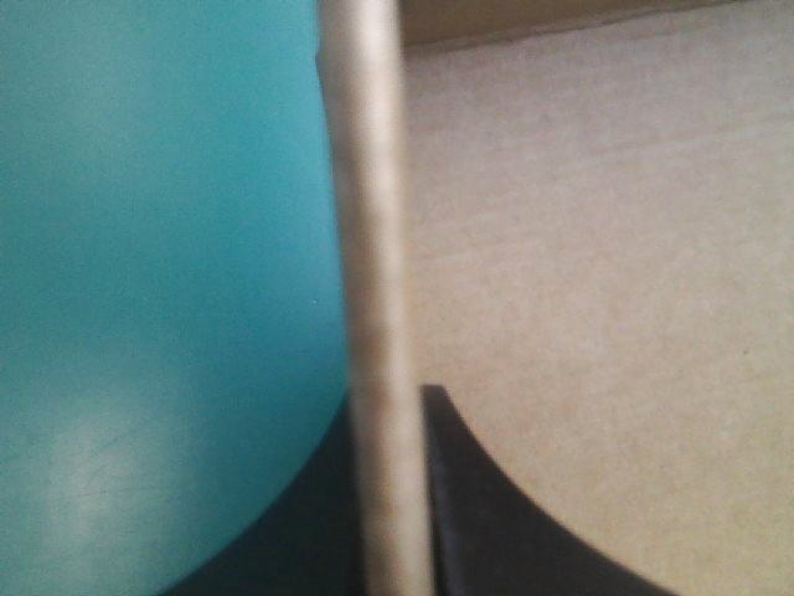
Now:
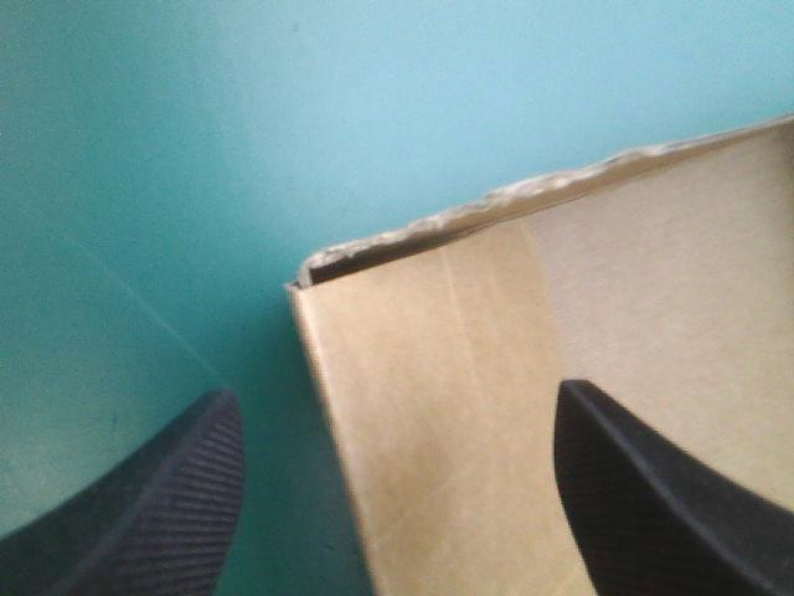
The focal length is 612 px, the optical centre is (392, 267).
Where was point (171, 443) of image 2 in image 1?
on the gripper
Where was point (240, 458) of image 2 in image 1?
on the gripper
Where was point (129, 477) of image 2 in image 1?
on the gripper
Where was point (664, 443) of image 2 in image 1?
on the gripper
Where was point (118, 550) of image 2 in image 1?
on the gripper
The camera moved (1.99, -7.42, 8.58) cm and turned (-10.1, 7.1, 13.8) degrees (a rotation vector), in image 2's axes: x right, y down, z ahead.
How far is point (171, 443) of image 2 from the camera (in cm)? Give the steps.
Same point in image 1: it moves with the camera, so can't triangulate
Estimated depth ≈ 9.4 cm
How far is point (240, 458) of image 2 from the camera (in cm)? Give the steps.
Same point in image 1: it moves with the camera, so can't triangulate
Estimated depth ≈ 11.7 cm
